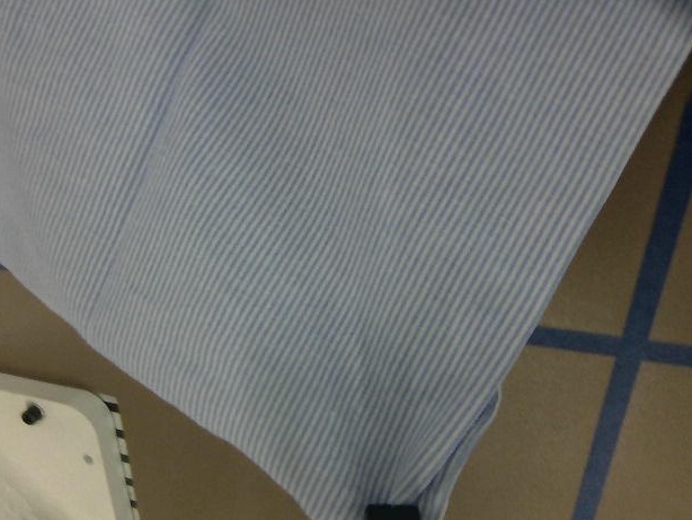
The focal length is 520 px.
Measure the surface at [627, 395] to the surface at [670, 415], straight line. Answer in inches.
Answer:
I'd say 0.8 in.
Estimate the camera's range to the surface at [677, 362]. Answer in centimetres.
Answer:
Estimated at 21.4 cm.
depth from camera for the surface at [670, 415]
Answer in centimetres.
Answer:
Roughly 22.4 cm.
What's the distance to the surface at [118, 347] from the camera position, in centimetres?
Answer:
The camera is 21.9 cm from the surface at [118, 347].
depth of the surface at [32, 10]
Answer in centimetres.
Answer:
Estimated at 21.4 cm.
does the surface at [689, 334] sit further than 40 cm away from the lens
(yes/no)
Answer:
No
